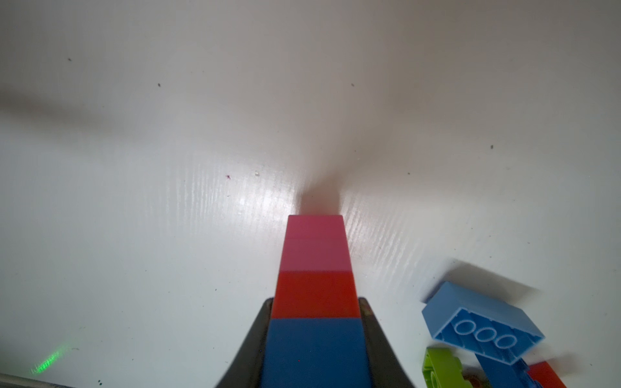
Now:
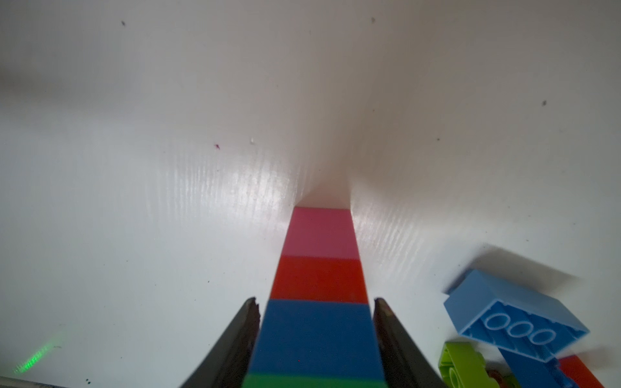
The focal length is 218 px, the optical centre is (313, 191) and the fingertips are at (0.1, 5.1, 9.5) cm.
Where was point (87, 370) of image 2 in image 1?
[100, 372]
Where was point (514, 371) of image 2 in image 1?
[487, 374]
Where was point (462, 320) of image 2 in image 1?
[435, 326]
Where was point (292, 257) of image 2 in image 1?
[290, 272]
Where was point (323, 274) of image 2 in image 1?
[319, 289]
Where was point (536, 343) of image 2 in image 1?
[501, 347]
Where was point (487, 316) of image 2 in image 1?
[456, 322]
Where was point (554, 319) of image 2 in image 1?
[513, 325]
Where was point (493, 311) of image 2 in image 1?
[460, 318]
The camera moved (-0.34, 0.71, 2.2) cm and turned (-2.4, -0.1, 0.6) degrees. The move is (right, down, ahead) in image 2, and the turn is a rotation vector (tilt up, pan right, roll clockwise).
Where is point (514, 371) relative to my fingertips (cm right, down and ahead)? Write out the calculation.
Same point in image 1: (487, 374)
Lens distortion: small
Without the rotation = (487, 374) rotated by (2.4, 0.1, -0.6) degrees = (484, 357)
Disparity in x = 484 - 514 = -30 px
Pixels from centre = 484 - 313 = 171 px
Depth = (focal length * move right - pixels from centre * move ahead) / disparity = (218 * (-0.34) - 171 * 2.2) / (-30) = (-74.12 - 376.2) / (-30) = -450.32 / (-30) = 15.0 cm
Right of the camera ~ 13.9 cm
Down from the camera ~ 11.7 cm
Offset = (right, down, depth) - fingertips = (13.9, 11.7, 15.0) - (0.1, 5.1, 9.5) = (13.8, 6.6, 5.5) cm
Would closing now pinch that exact spot? no
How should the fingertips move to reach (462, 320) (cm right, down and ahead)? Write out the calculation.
Same point in image 1: (435, 326)
Lens distortion: small
Without the rotation = (435, 326) rotated by (2.4, 0.1, -0.6) degrees = (434, 313)
Disparity in x = 434 - 462 = -28 px
Pixels from centre = 434 - 313 = 121 px
Depth = (focal length * move right - pixels from centre * move ahead) / disparity = (218 * (-0.34) - 121 * 2.2) / (-28) = (-74.12 - 266.2) / (-28) = -340.32 / (-28) = 12.2 cm
Right of the camera ~ 8.4 cm
Down from the camera ~ 6.8 cm
Offset = (right, down, depth) - fingertips = (8.4, 6.8, 12.2) - (0.1, 5.1, 9.5) = (8.3, 1.7, 2.7) cm
Would closing now pinch that exact spot? no
